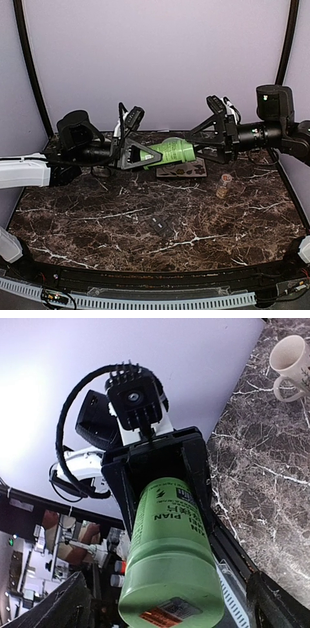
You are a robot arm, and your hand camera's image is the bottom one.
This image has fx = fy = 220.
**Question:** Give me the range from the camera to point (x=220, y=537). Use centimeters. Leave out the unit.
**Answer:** 56

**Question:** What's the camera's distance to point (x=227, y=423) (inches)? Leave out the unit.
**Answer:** 27

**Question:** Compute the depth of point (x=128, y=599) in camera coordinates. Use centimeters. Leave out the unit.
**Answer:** 8

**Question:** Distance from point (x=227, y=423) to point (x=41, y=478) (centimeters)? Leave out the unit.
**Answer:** 68

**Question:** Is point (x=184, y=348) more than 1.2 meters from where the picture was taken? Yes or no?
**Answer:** No

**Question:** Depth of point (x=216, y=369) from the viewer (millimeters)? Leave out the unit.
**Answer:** 710

